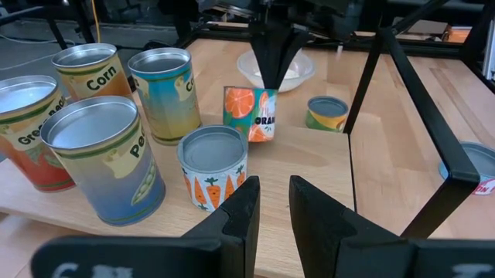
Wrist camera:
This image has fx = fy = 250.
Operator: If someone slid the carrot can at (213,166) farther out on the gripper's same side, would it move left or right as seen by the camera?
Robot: Left.
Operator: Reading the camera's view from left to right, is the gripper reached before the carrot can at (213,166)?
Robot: No.
